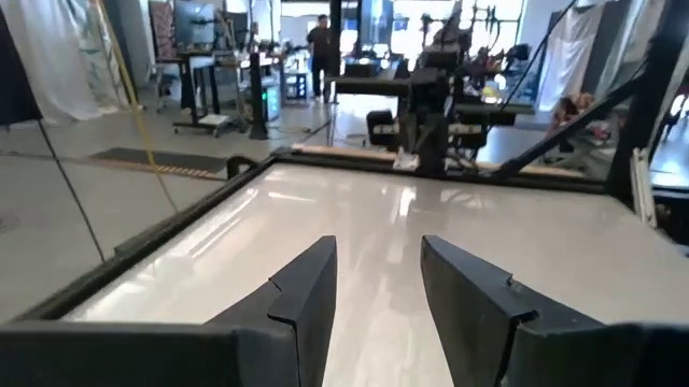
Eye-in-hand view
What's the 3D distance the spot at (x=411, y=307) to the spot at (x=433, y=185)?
Close to 0.375 m.
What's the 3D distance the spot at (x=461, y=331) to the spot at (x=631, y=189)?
Close to 0.762 m.
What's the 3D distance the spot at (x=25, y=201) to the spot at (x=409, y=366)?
Close to 3.265 m.
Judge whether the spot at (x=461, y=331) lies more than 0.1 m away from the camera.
no
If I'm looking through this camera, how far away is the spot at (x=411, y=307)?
Roughly 0.386 m from the viewpoint.
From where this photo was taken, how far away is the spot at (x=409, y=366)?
Depth: 0.316 m.
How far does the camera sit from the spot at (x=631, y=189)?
Roughly 0.646 m from the viewpoint.
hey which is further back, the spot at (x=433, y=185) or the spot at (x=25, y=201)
The spot at (x=25, y=201) is the farther one.
